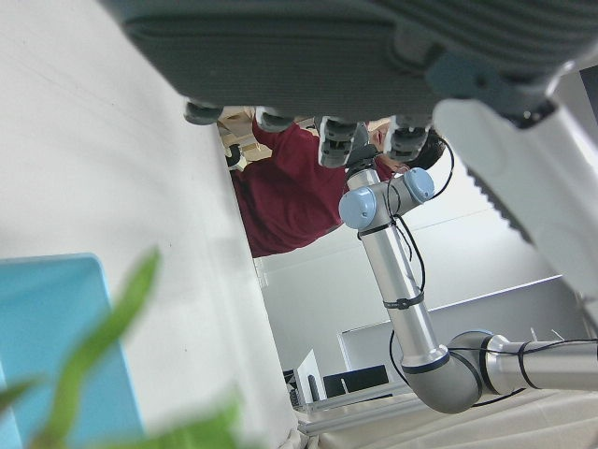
What's the distance from my viewpoint to the spot at column 503, row 372, in mm? Return JSON.
Answer:
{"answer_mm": 773}
Estimate how far from the lens the tray at column 47, row 319 is. I need it in mm. Return JSON.
Answer:
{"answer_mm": 355}
Along the viewing direction, how far away is the spot at column 477, row 398, in mm? Return JSON.
Answer:
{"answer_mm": 798}
Which object has the greater depth, the spot at column 177, row 159 or the spot at column 23, row 264? Return JSON.
Answer:
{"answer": "spot at column 177, row 159"}
